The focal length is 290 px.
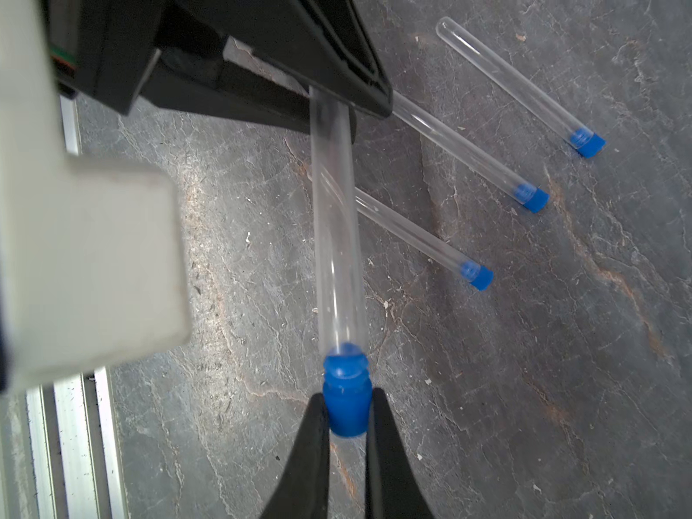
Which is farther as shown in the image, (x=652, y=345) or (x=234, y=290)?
(x=652, y=345)

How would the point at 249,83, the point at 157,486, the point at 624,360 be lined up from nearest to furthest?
1. the point at 249,83
2. the point at 157,486
3. the point at 624,360

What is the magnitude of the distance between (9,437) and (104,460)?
70mm

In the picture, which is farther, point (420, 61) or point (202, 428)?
point (420, 61)

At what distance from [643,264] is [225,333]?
0.35 m

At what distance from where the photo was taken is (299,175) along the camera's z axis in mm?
231

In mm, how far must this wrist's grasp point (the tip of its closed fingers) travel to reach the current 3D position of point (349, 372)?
18

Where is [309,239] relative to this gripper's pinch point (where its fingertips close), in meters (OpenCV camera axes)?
(-0.028, -0.063, 0.133)

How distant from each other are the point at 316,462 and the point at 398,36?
28.5 centimetres

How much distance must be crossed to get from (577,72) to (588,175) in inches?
3.39

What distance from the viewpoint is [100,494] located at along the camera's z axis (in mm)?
213

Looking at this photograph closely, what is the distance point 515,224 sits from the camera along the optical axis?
0.24 metres

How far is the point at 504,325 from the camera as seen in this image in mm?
237

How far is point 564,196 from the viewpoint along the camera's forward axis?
0.25 m

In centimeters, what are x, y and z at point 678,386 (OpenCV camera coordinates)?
(27.1, 9.6, 24.5)

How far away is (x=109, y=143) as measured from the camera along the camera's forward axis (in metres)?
0.22

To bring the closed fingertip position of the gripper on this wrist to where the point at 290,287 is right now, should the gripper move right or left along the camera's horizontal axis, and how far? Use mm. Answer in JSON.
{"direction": "left", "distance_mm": 43}

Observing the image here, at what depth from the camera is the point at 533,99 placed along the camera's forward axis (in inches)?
9.45

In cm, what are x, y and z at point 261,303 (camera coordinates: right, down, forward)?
(-6.6, 3.1, 22.5)

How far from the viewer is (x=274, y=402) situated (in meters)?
0.22

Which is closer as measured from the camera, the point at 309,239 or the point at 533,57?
the point at 309,239

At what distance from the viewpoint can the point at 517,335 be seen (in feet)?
0.78

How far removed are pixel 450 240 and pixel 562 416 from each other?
0.518ft

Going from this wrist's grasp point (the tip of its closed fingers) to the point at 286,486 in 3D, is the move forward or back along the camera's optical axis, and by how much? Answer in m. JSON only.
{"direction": "back", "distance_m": 0.032}

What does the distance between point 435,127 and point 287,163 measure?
0.13 meters

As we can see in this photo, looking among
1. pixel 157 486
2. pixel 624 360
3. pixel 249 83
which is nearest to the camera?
pixel 249 83

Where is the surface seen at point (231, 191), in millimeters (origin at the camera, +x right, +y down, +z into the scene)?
(-91, -51, 227)
